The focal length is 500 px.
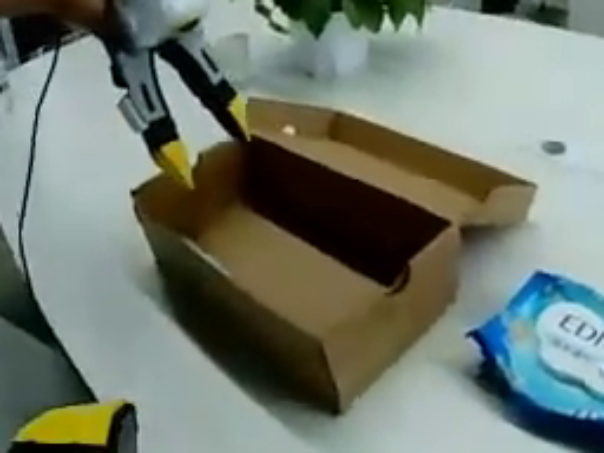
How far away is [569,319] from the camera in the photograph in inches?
13.56

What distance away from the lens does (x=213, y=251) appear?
53.8cm

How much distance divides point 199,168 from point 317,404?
0.934ft

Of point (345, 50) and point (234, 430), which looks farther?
point (345, 50)

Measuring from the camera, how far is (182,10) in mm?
345

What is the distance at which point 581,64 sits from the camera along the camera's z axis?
83.4 cm

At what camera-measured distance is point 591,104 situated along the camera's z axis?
689mm

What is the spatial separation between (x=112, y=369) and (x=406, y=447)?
0.27 meters

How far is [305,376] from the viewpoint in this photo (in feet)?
1.18

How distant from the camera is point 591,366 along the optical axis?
0.30 m

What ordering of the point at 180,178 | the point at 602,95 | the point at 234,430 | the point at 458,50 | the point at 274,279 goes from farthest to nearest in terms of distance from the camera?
the point at 458,50
the point at 602,95
the point at 274,279
the point at 180,178
the point at 234,430

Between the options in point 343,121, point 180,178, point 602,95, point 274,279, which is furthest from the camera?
point 602,95

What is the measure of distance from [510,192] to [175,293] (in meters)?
0.34

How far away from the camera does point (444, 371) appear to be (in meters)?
0.38

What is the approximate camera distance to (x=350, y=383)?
1.142 feet

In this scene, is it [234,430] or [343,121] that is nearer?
[234,430]

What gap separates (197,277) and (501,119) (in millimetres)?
502

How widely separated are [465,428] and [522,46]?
2.910 feet

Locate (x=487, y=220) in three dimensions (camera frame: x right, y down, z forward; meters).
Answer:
(0.164, -0.004, 0.424)

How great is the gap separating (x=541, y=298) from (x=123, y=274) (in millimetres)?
424

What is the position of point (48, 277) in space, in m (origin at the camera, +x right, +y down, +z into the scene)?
(-0.309, 0.065, 0.547)

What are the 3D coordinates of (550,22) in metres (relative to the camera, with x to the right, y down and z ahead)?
(1.713, -1.449, 2.993)

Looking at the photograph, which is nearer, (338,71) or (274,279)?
(274,279)
